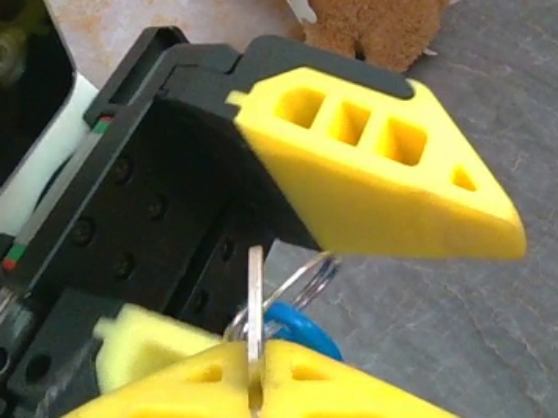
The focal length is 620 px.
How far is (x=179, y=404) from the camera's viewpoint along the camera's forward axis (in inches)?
2.95

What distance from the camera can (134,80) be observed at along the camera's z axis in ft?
0.501

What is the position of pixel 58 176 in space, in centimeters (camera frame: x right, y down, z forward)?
(-5.3, -0.8, 14.7)

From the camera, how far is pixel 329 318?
19.14 inches

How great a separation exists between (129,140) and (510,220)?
8.0 cm

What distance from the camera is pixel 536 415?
0.424 m

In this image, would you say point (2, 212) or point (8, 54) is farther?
point (2, 212)

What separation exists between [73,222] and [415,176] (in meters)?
0.070

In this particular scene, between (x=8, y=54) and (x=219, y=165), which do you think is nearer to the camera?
(x=8, y=54)

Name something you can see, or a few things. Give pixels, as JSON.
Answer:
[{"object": "key", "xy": [252, 313]}]

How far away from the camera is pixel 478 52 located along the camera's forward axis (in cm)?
63.1

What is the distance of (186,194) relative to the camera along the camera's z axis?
15.2 centimetres

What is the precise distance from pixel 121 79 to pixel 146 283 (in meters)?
0.051

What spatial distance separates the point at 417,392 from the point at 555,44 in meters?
0.391

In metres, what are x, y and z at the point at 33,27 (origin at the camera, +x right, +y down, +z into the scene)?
(-0.044, -0.032, 0.105)

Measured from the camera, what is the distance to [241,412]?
7.3 centimetres

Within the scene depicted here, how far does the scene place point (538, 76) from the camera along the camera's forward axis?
599 millimetres

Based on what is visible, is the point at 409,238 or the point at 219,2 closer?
the point at 409,238
